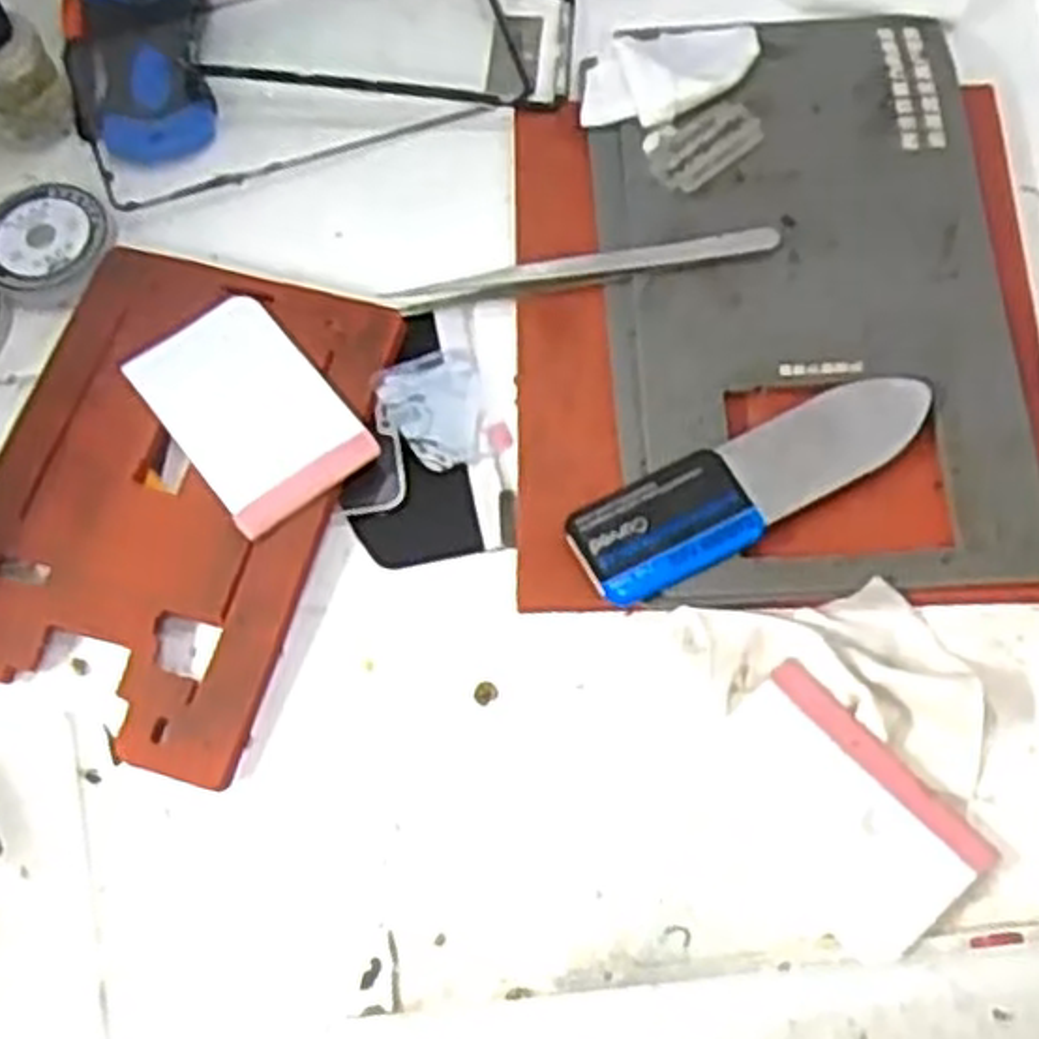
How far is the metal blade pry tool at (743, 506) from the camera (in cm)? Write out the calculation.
Edge pixels: (585, 570), (931, 394)
Actual span parallel to the image plane ≈ 12.0 cm
Span in pixels = √((931 - 585)² + (570 - 394)²) = 388 px
Focal length ≈ 1220 px
Distance from the camera = focal length · actual span / span in pixels = 1220 · 12.0 / 388 = 37.7 cm
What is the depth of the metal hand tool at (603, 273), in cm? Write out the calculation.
Edge pixels: (385, 304), (781, 237)
Actual span parallel to the image plane ≈ 13.3 cm
Span in pixels = √((781 - 385)² + (304 - 237)²) = 402 px
Distance from the camera = focal length · actual span / span in pixels = 1220 · 13.3 / 402 = 40.4 cm
